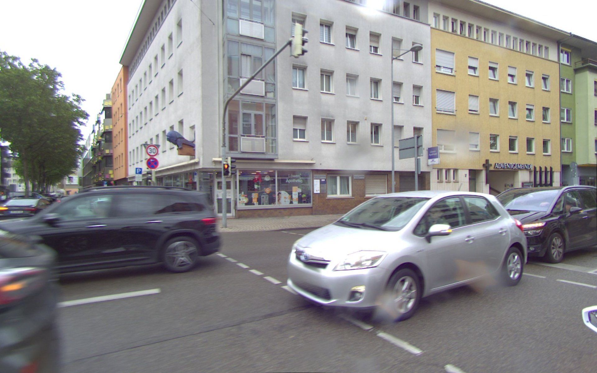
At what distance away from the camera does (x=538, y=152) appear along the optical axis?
28841mm

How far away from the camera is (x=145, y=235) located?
19.0 feet

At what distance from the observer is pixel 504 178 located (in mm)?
28497

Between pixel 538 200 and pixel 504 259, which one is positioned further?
pixel 538 200

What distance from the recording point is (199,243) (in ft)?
20.0

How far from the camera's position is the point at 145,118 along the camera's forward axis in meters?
25.5

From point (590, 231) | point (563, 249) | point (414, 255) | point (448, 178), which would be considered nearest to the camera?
point (414, 255)

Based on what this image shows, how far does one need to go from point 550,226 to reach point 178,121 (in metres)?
18.4

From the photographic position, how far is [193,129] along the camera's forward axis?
16.5 meters

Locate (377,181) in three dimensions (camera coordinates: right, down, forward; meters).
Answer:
(5.30, -0.52, 21.20)

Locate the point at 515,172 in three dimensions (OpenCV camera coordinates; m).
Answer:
(19.19, -1.40, 27.40)

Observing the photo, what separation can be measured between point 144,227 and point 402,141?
16701 mm

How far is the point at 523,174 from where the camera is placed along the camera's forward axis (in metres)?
27.9

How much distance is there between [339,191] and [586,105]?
2927 cm

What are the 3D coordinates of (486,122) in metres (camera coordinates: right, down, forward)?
(15.64, -5.37, 25.74)

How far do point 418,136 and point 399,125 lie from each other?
149 inches

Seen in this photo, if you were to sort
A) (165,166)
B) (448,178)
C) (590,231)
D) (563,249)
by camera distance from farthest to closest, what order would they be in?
(448,178), (165,166), (590,231), (563,249)

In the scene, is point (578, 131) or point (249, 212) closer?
point (249, 212)

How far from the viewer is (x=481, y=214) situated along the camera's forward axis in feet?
16.6

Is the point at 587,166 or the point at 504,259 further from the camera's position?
the point at 587,166

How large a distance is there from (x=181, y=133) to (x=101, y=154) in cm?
3296

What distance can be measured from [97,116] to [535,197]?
60.0 meters

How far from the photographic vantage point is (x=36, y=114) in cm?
3715
